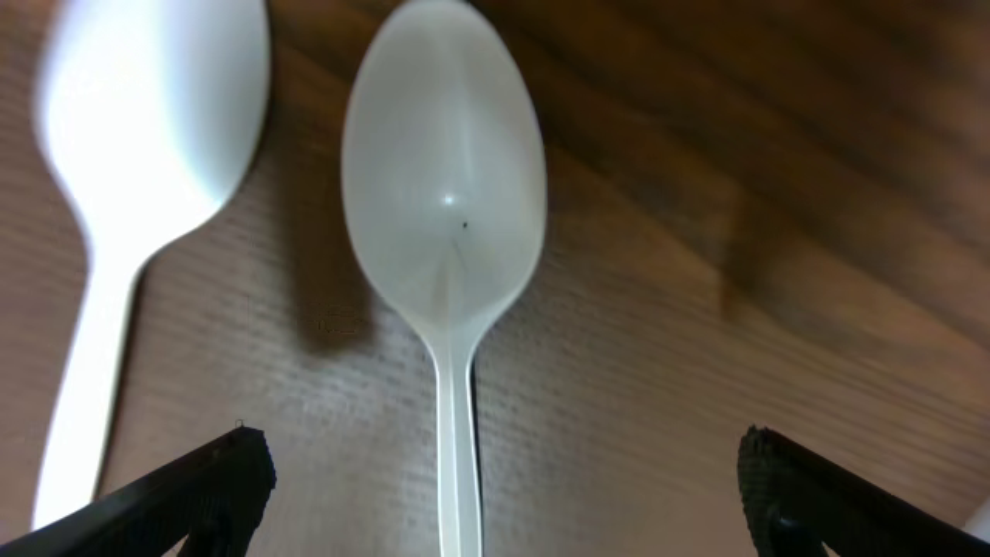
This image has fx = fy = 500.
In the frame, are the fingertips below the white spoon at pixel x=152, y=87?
Yep.
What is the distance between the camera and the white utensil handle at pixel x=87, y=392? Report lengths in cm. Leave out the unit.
12.1
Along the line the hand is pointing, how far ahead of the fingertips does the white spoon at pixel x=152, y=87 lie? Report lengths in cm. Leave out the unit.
3.2
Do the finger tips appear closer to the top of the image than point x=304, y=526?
Yep.
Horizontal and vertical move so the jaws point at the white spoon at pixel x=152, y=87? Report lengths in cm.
6.6 left and 6.3 up
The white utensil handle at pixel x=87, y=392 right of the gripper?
Nope.
